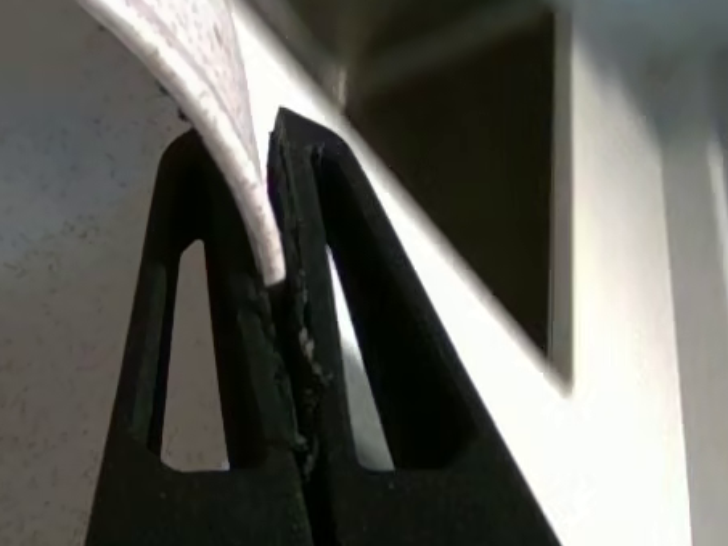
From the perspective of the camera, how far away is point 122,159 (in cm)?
16.8

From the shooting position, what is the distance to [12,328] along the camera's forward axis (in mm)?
175

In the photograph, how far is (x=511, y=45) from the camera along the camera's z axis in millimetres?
872

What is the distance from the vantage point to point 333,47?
92.9 cm

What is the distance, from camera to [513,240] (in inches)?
28.81
